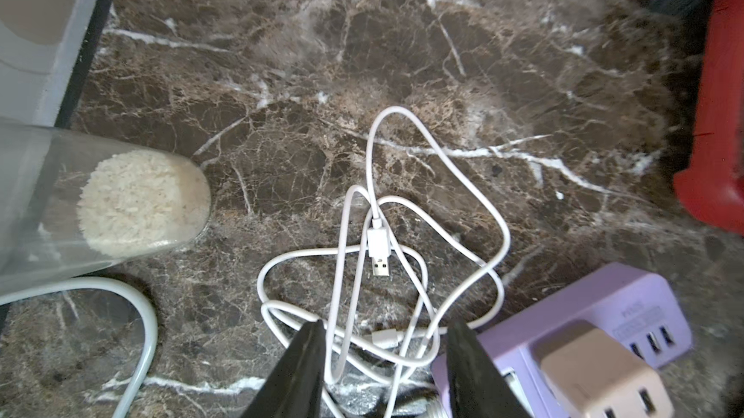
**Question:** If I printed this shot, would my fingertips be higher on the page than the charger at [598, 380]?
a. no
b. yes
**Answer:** b

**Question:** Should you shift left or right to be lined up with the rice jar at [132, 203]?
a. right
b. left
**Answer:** b

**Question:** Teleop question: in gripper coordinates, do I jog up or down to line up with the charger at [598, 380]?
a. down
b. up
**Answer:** a

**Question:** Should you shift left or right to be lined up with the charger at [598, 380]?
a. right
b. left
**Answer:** a

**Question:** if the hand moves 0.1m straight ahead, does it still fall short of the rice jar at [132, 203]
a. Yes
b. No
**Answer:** b

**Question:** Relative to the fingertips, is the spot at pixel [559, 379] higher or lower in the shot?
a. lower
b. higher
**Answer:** a

